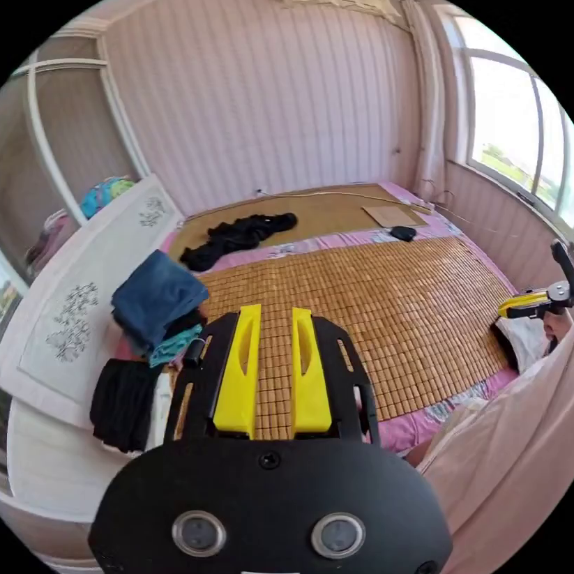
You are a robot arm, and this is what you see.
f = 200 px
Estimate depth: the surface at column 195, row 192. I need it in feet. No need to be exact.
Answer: About 6 feet from the camera.
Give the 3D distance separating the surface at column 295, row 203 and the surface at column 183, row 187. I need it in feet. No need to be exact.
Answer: Estimated: 4 feet.
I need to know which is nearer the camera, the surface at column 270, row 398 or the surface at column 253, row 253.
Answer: The surface at column 270, row 398 is the nearer one.
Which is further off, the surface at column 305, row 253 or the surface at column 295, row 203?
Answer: It's the surface at column 295, row 203.
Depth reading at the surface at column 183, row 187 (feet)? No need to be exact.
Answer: About 5 feet.
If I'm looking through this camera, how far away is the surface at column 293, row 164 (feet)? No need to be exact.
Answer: 6 feet from the camera.
